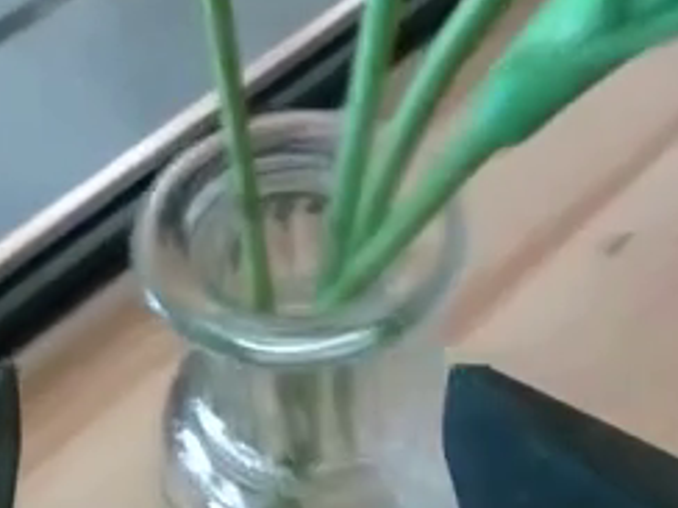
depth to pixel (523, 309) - 297 mm.
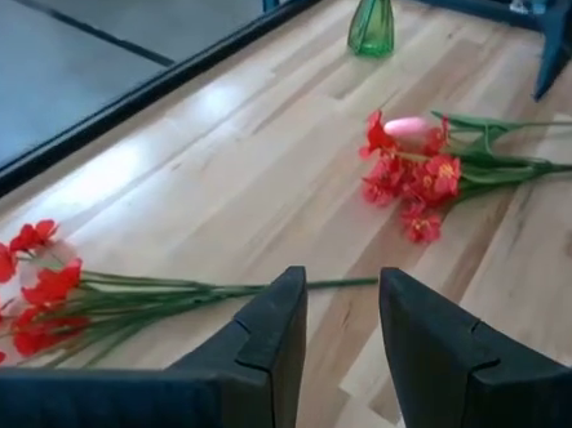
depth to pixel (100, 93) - 2208 mm.
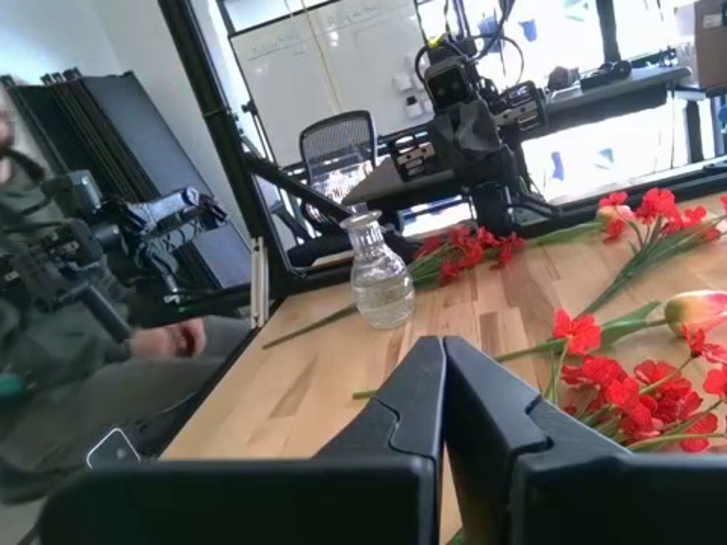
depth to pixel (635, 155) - 3054 mm.
